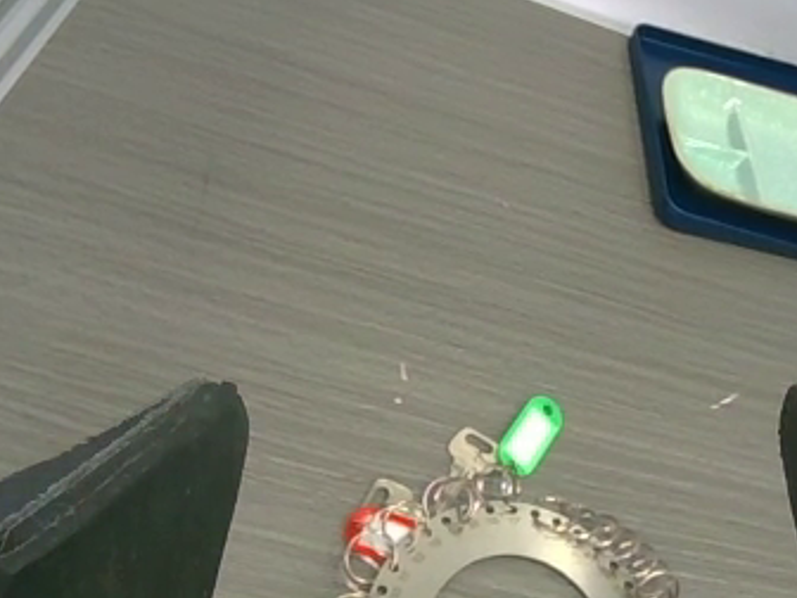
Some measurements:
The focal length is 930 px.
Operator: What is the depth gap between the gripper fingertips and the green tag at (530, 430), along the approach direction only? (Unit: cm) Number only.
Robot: 16.3
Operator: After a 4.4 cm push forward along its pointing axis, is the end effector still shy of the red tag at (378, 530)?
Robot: yes
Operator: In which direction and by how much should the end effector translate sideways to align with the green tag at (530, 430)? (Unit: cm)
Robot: right 0.3
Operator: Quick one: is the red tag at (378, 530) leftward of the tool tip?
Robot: yes
